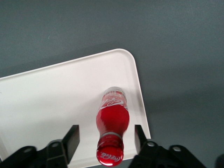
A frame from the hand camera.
In camera coordinates, the pale pinkish-beige tray at column 52, row 94 has a depth of 12 inches.
The photo places the coke bottle at column 112, row 120 at a depth of 7 inches.
The distance from the coke bottle at column 112, row 120 to the pale pinkish-beige tray at column 52, row 94 is 8 inches.
The distance from the camera to point column 70, row 62 is 12 inches.
Measured from the camera, point column 19, row 103 is 12 inches away.
